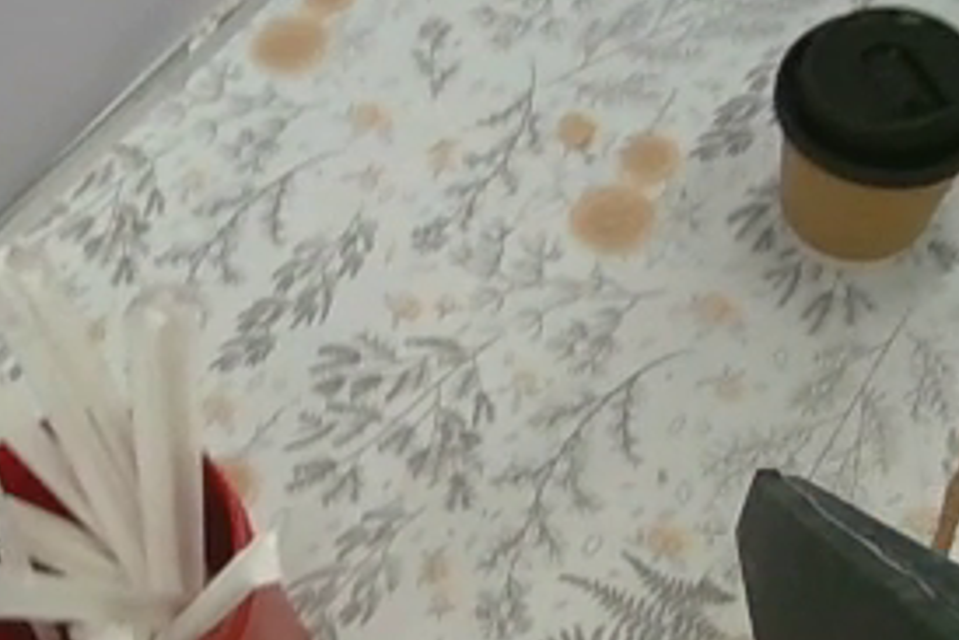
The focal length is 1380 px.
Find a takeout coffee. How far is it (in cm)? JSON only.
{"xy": [880, 131], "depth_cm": 53.8}
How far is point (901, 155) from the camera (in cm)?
53.9
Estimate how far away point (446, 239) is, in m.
0.66
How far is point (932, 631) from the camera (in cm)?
9.9
